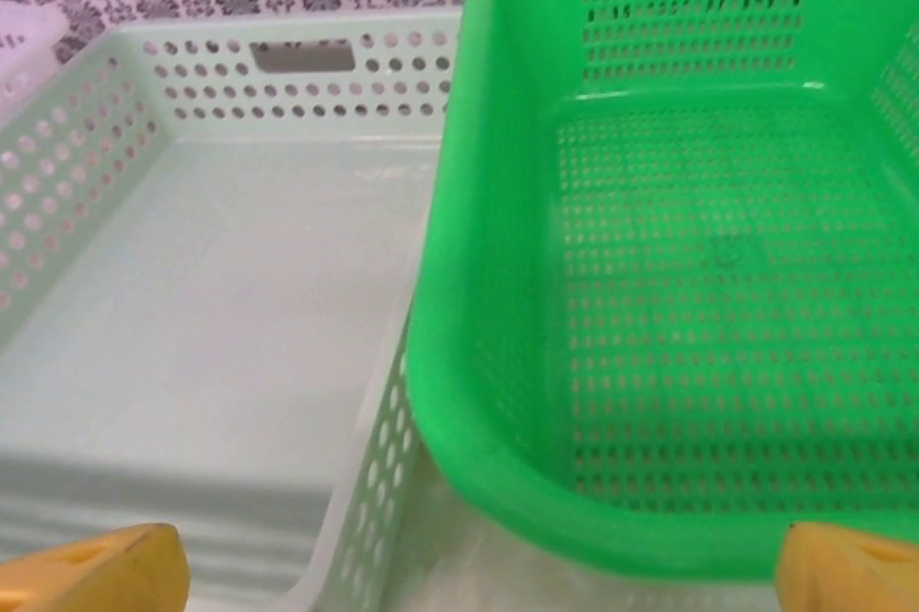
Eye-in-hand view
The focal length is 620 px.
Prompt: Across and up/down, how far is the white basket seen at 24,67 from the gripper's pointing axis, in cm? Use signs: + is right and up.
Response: -24.3, 5.1

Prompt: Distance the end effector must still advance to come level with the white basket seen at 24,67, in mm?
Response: 288

